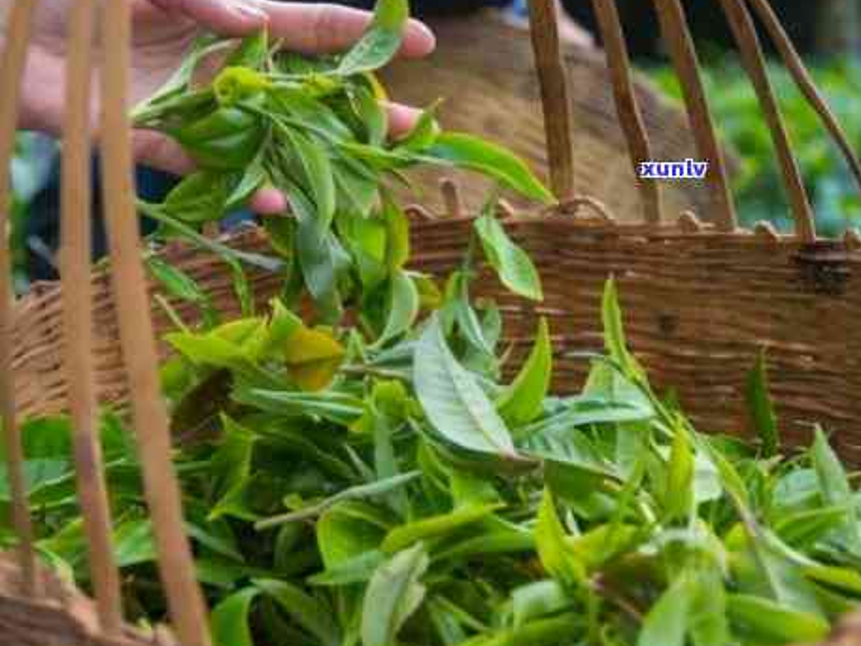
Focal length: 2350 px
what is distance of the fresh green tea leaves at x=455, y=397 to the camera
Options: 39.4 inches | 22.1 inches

39.4 inches

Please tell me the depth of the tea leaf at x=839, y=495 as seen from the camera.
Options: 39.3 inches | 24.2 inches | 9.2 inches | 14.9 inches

39.3 inches

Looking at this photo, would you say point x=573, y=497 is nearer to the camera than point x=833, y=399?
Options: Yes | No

Yes

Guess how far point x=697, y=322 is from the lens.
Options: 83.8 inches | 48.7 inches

48.7 inches

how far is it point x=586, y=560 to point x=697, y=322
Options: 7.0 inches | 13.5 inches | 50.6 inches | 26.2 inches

13.5 inches

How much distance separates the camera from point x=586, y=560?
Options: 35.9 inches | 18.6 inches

35.9 inches

